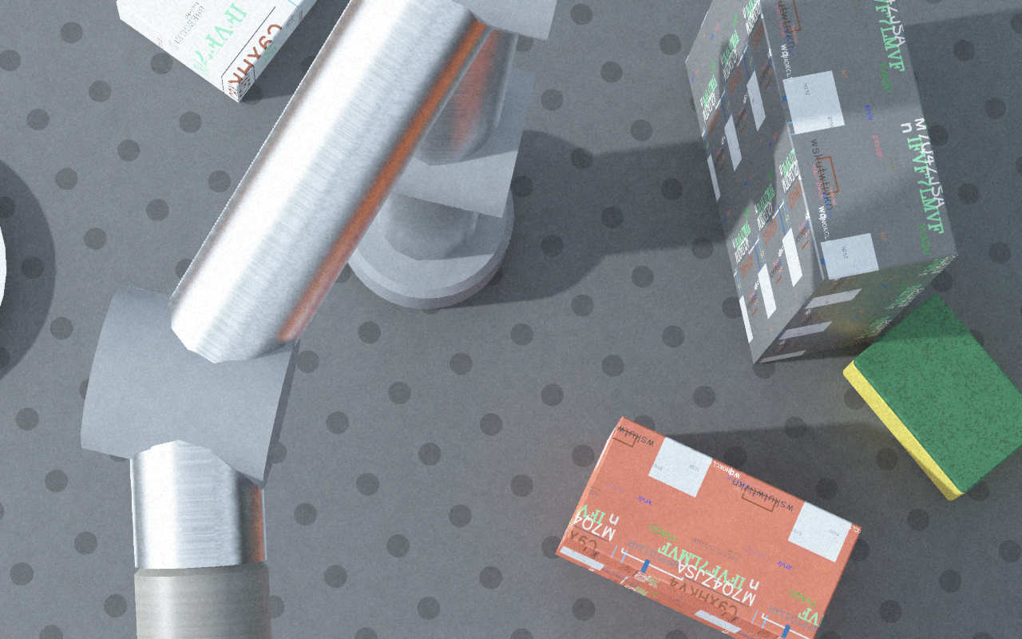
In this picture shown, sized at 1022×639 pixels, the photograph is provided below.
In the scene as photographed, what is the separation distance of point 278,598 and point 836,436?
296 millimetres

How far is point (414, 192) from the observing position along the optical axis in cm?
124.2

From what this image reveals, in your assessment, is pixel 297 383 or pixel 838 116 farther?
pixel 297 383

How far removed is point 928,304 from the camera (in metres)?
1.415

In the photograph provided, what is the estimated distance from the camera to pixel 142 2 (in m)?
1.426

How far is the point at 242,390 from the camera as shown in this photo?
1.076 metres

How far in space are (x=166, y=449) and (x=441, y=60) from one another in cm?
18.7

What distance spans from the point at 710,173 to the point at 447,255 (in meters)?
0.153

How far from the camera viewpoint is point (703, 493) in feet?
4.429

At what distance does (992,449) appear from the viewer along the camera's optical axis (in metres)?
1.403

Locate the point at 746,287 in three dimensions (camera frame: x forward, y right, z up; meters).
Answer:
(1.418, 0.120, 0.016)

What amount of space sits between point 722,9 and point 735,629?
0.305 m

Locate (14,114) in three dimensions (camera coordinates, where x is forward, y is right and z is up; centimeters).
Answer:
(144.1, -25.6, 10.5)

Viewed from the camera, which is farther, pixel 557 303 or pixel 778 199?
pixel 557 303

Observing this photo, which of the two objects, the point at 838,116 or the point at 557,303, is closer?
the point at 838,116

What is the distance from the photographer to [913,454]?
4.691 feet

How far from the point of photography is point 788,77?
4.116ft

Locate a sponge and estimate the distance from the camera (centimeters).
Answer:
(940, 397), 140.6 centimeters
